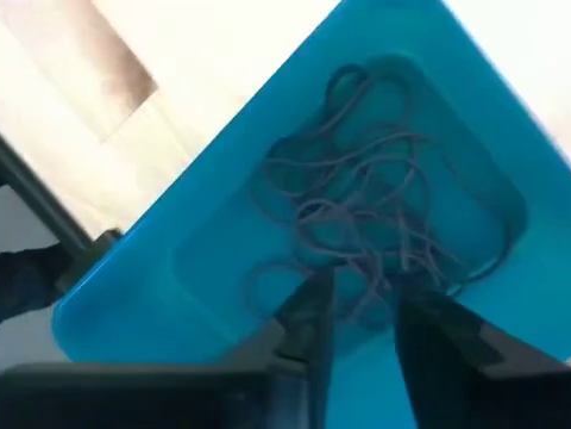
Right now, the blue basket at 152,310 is 14.0 centimetres from the gripper tips.
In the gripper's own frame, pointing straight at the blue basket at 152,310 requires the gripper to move down.
